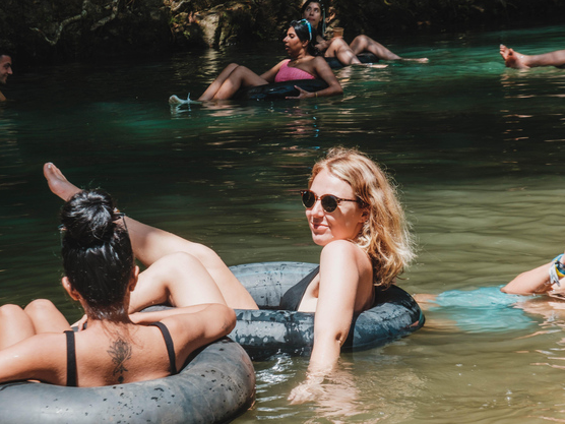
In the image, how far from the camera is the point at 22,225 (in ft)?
20.5

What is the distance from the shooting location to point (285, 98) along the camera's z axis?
11.7 meters

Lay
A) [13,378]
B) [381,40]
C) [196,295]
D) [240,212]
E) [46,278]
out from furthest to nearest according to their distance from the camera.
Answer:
[381,40]
[240,212]
[46,278]
[196,295]
[13,378]

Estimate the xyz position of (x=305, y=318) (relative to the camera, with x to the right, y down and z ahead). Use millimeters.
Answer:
(108, 501, 3671)

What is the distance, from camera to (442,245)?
544 centimetres

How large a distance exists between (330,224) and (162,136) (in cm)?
632

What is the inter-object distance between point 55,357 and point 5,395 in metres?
0.22

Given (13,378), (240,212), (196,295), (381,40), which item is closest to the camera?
(13,378)

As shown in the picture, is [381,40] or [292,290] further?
[381,40]

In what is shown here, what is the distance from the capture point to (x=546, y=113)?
31.4 ft

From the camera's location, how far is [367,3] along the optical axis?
2286 centimetres

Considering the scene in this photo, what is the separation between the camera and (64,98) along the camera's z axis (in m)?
13.5

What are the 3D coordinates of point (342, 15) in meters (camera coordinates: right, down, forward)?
(1.77, -5.73, 22.86)

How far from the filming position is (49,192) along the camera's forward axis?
7.23m

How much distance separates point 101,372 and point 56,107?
10308 millimetres

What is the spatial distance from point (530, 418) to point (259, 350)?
1280mm

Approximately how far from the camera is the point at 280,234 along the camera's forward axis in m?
5.76

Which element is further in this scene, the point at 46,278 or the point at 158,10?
the point at 158,10

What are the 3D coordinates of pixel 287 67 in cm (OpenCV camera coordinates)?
(7, -222, 1204)

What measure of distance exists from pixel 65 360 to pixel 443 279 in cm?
268

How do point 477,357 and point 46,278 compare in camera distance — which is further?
point 46,278

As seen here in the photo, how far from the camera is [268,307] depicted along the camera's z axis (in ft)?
14.6

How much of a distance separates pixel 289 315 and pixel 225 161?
4.61 metres
